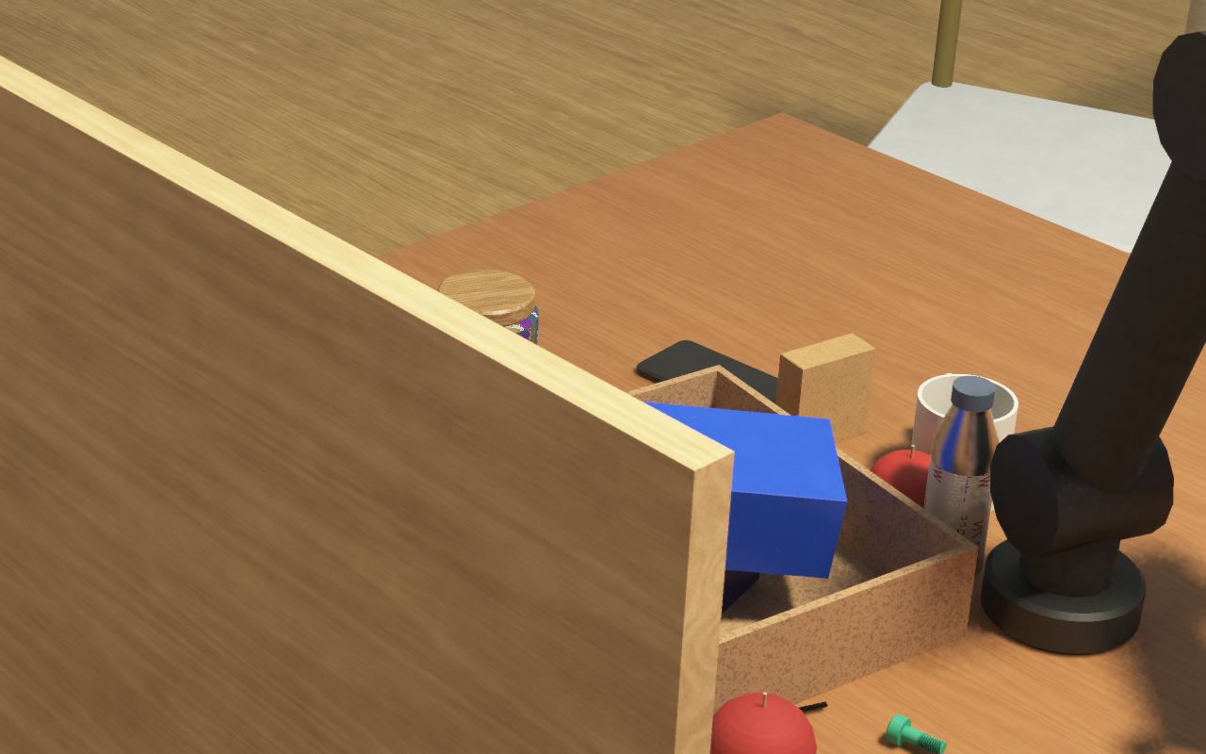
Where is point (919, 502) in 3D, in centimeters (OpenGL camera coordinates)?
(23.4, -9.3, -168.4)

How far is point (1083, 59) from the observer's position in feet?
14.80

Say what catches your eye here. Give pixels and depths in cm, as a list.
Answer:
- box (829, 383): 179.9 cm
- bolt (911, 735): 148.2 cm

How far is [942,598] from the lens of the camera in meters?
1.57

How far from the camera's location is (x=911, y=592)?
1.55 metres

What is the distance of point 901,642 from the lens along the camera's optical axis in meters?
1.56

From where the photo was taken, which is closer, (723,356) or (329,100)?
(723,356)

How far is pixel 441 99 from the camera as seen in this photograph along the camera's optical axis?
419.2cm

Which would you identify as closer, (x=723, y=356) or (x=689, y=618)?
(x=689, y=618)

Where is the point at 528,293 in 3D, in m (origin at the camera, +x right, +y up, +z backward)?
(-0.060, 0.066, -1.816)

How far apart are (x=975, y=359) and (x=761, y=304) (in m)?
0.20

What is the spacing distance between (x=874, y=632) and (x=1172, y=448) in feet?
1.41

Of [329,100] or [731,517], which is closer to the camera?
[731,517]

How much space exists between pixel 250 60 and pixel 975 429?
2.93 m

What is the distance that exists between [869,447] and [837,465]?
0.26 meters

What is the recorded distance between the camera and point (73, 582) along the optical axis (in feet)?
3.83

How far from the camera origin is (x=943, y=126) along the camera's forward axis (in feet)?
9.75

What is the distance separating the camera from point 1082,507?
153.7cm
